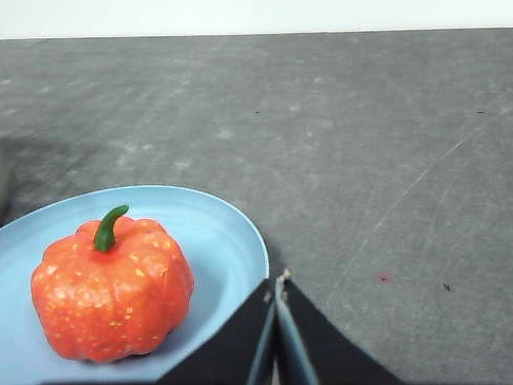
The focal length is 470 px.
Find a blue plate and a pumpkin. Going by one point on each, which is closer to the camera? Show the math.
Blue plate: pixel (215, 221), depth ≈ 33.0 cm
Pumpkin: pixel (113, 290), depth ≈ 22.6 cm
Depths: 22.6 < 33.0
Closer to the camera: pumpkin
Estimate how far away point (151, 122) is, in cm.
49.8
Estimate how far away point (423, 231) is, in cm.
32.6
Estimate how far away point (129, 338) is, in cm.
23.1
